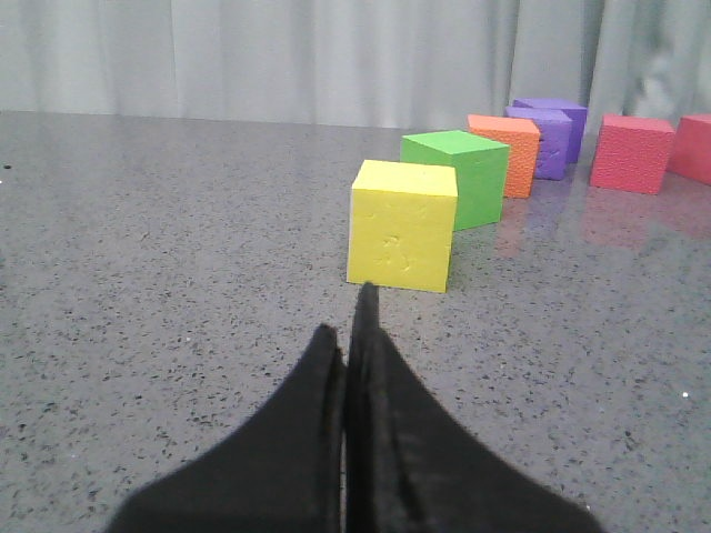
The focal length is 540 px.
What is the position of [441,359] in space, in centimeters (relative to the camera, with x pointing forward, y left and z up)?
(26.6, -4.2, -5.7)

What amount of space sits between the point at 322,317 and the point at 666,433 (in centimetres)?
16.7

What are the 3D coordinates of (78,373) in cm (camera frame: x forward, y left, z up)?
(24.6, 12.5, -5.9)

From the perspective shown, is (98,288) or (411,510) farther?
(98,288)

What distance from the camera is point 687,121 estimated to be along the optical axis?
1.876 feet

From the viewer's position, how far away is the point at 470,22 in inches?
27.54

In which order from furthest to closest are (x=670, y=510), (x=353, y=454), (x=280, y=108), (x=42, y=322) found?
(x=280, y=108)
(x=42, y=322)
(x=670, y=510)
(x=353, y=454)

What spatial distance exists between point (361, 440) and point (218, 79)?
27.75 inches

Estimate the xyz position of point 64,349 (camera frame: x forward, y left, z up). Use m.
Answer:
(0.262, 0.139, -0.051)

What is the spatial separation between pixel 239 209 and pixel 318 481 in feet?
1.285

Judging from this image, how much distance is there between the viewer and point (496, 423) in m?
0.228

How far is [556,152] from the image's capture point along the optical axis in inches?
21.19

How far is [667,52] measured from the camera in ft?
2.368

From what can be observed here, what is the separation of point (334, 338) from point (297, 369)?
0.017 m

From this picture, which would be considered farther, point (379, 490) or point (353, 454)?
point (353, 454)

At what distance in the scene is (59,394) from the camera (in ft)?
0.763

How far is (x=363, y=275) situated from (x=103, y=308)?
0.478 ft

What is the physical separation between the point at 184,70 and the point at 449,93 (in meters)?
0.351

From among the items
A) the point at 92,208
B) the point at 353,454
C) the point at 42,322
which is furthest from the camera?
the point at 92,208

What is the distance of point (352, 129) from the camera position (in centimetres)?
73.4

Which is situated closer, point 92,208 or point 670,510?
point 670,510

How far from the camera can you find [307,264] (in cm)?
35.4

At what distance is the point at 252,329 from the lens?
28.3 centimetres
